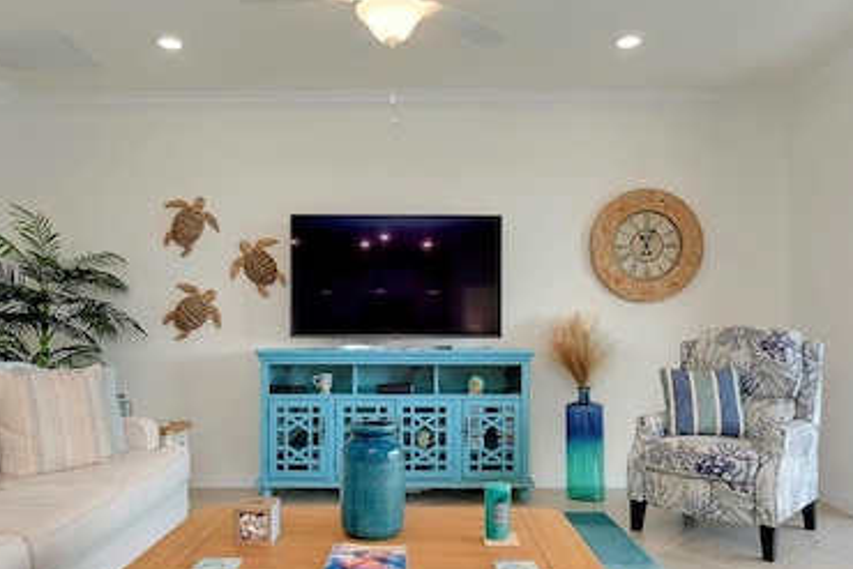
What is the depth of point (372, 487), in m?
1.844
